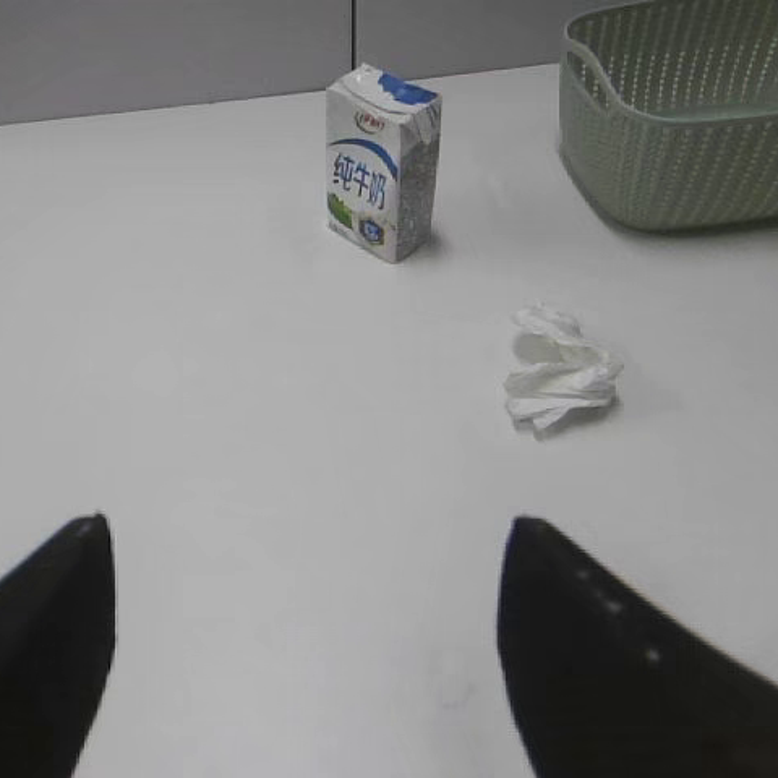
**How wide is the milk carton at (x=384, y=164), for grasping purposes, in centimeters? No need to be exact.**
7 cm

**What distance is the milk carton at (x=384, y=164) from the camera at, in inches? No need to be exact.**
18 in

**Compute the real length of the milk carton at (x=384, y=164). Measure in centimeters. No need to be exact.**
11 cm

